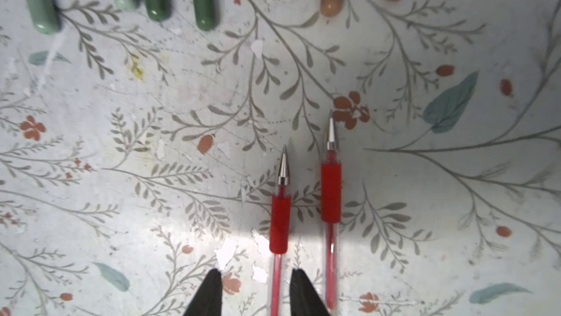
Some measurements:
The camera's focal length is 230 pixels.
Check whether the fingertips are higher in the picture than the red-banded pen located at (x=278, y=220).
no
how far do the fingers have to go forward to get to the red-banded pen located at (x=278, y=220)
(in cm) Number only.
3.5
